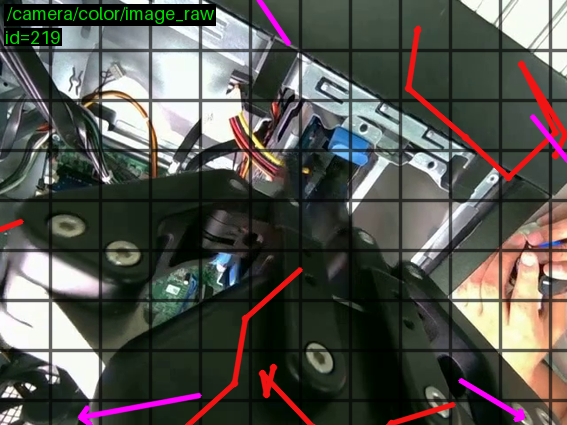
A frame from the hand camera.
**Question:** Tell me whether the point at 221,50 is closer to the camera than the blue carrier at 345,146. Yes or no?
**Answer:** yes

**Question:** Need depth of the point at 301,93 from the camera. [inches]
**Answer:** 4.9 inches

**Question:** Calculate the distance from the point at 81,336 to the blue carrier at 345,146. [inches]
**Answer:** 4.4 inches

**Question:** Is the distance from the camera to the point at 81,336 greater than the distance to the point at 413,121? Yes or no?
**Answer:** no

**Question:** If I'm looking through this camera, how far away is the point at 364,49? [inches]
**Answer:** 4.4 inches

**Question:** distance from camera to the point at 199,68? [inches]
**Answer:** 10.8 inches

